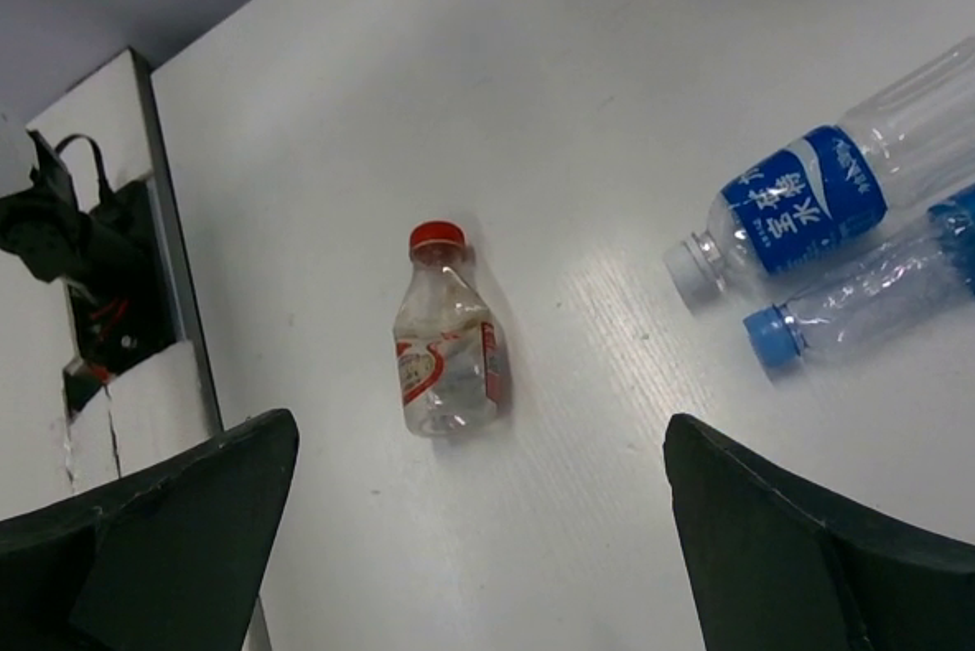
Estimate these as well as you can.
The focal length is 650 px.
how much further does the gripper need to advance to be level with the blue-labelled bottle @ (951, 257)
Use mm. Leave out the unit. 172
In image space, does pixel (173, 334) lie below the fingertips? no
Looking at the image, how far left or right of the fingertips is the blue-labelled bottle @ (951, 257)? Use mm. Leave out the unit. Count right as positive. 241
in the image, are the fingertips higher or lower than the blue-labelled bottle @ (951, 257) lower
